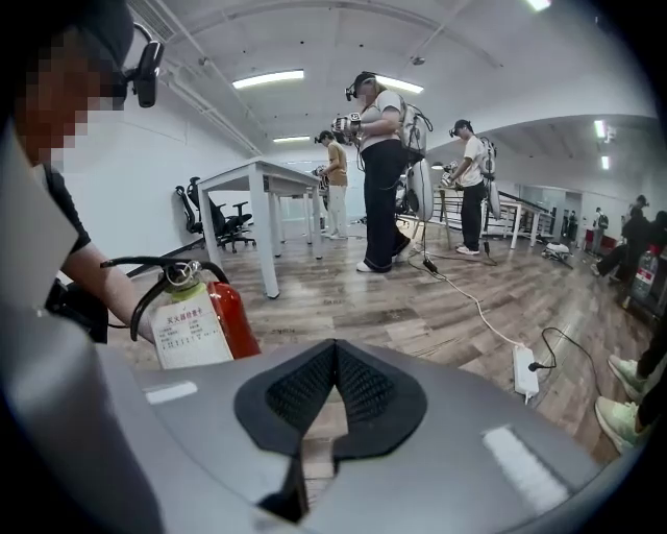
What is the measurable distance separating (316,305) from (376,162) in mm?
924

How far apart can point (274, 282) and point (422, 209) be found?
104.5cm

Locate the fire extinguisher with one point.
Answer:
[214, 317]

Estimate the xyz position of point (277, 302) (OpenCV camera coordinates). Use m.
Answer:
(-0.336, 0.221, 0.846)

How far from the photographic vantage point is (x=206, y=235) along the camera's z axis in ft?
2.87

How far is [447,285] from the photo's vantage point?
942 millimetres

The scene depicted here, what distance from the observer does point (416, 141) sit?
803 mm

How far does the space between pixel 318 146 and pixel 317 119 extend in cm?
92.7

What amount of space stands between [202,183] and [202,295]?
41.26 inches

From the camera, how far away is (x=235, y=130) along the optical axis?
2.93m

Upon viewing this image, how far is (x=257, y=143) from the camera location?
4184mm

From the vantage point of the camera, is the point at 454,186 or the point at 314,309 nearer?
the point at 314,309

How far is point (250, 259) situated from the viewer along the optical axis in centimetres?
161.2

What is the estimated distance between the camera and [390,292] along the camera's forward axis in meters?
0.91

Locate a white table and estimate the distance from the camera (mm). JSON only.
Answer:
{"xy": [260, 178], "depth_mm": 672}

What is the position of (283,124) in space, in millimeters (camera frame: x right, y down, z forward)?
(-1737, -4577, 4010)

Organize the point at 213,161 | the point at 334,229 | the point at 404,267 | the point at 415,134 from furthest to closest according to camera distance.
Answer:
the point at 213,161 > the point at 334,229 > the point at 404,267 > the point at 415,134

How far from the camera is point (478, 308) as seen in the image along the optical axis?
0.68m

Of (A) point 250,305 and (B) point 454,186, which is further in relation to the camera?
(B) point 454,186
